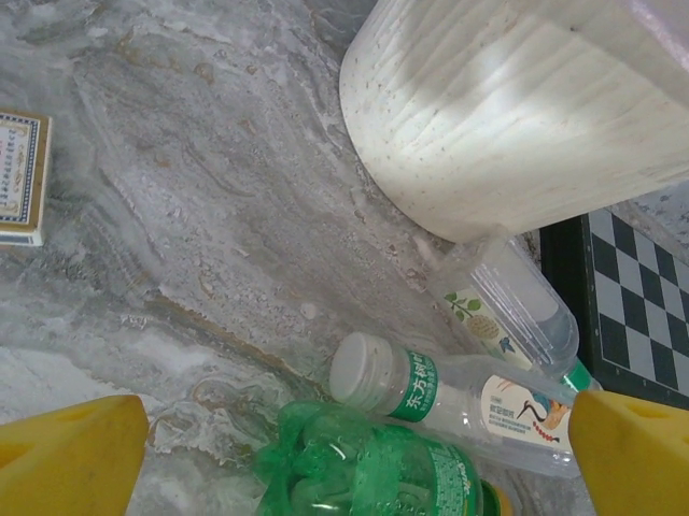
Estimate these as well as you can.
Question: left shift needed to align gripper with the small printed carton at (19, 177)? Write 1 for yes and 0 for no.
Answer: 1

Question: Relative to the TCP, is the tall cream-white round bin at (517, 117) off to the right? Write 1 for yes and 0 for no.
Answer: 1

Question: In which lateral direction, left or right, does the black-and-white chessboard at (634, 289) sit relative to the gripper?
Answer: right

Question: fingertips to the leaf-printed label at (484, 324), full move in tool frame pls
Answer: right by 8.9 cm, then down by 9.2 cm, then forward by 17.2 cm

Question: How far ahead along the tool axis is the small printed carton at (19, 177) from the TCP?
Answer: 11.0 cm

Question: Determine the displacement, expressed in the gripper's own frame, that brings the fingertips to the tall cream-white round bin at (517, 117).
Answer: right by 8.5 cm, then up by 4.3 cm, then forward by 16.4 cm

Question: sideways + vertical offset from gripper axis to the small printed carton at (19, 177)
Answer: left by 14.7 cm, then up by 2.5 cm

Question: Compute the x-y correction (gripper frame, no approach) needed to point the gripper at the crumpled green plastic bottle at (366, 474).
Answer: right by 0.5 cm, then down by 9.0 cm

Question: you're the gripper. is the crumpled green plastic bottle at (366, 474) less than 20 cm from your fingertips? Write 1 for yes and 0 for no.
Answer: 1

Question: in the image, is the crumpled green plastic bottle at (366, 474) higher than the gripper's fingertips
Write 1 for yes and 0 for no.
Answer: 0

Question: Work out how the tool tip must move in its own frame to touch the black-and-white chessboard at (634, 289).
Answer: right by 26.7 cm, then down by 12.7 cm, then forward by 28.2 cm

